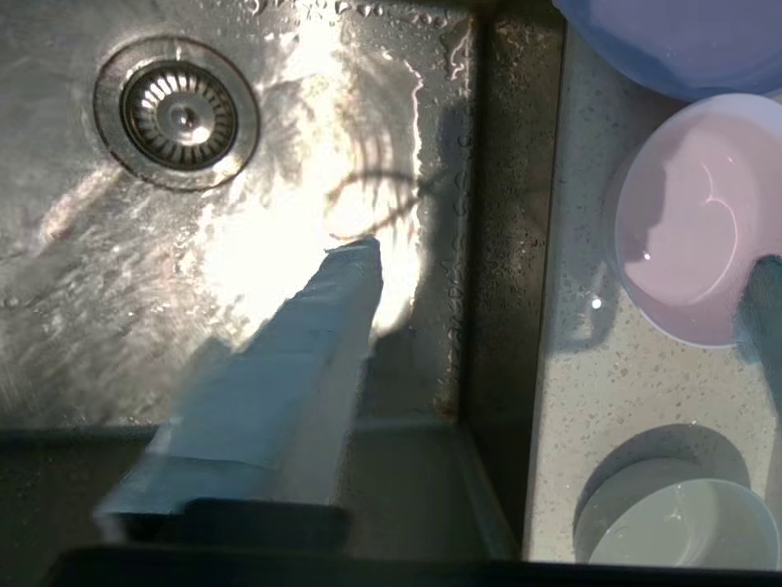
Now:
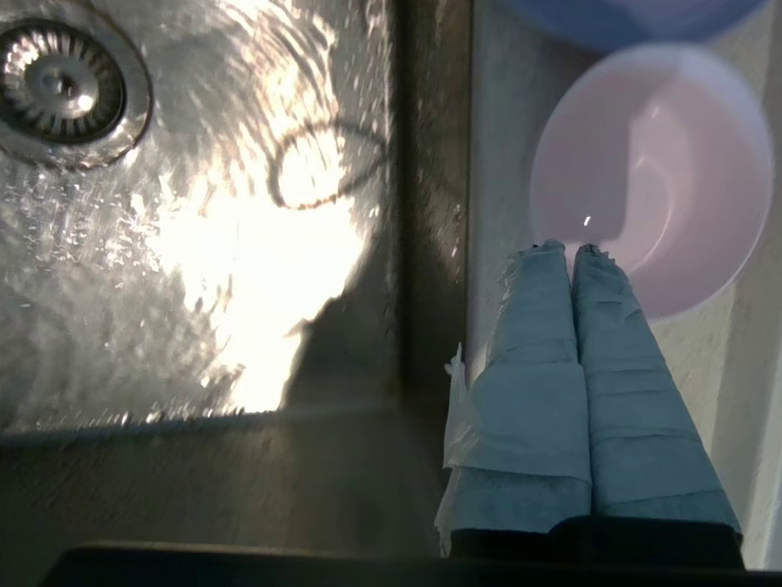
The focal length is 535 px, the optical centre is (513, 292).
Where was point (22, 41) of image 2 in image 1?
[158, 81]
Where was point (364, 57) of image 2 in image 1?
[447, 96]
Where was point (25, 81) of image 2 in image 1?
[157, 114]
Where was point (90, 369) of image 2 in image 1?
[177, 372]
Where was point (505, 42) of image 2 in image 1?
[592, 89]
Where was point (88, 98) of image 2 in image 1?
[205, 130]
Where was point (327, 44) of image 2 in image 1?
[415, 84]
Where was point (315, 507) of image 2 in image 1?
[379, 514]
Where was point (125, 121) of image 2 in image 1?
[235, 150]
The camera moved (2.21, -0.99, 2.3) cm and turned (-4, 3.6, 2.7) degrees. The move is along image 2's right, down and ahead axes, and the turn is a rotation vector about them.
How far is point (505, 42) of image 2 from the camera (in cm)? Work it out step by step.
In image 1: (592, 89)
Lens distortion: small
With the camera's turn undone = (592, 89) rotated by (4, -3.6, -2.7) degrees = (549, 44)
Disparity in x = 549 - 505 = 44 px
Pixels from centre = 549 - 513 = 36 px
Depth = (focal length · move right - pixels from centre · move ahead) / disparity = (535 · 2.21 - 36 · 2.3) / 44 = (1182.35 - 82.8) / 44 = 1099.55 / 44 = 25.0 cm
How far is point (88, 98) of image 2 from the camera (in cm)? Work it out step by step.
In image 1: (205, 130)
Lens distortion: small
With the camera's turn undone = (205, 130) rotated by (4, -3.6, -2.7) degrees = (142, 97)
Disparity in x = 142 - 88 = 54 px
Pixels from centre = 142 - 513 = -371 px
Depth = (focal length · move right - pixels from centre · move ahead) / disparity = (535 · 2.21 - (-371) · 2.3) / 54 = (1182.35 - (-853.3)) / 54 = 2035.65 / 54 = 37.7 cm
